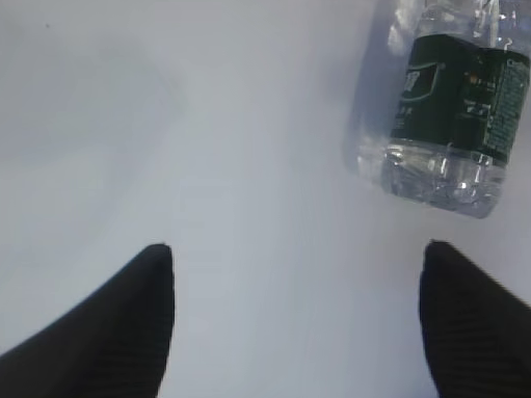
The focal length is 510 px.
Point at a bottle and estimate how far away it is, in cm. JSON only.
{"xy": [471, 57], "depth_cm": 24.4}
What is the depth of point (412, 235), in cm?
29.6
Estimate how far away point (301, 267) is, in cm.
29.5
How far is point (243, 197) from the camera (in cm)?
29.6
